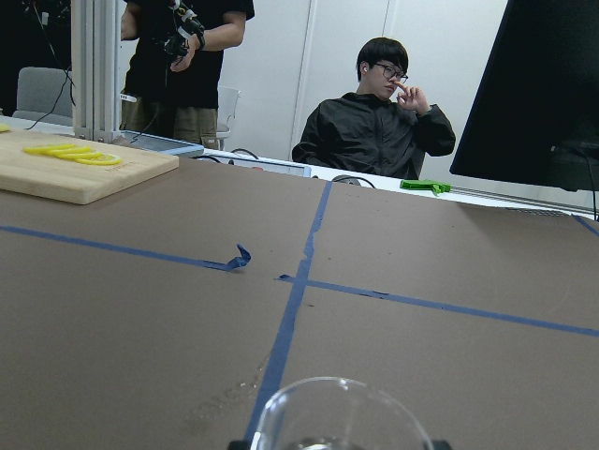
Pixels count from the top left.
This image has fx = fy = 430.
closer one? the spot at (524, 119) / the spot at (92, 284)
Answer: The spot at (92, 284).
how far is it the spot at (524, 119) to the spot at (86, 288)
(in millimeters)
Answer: Roughly 728mm.
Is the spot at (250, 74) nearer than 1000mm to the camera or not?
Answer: No.
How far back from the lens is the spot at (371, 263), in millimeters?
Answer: Roughly 409mm.
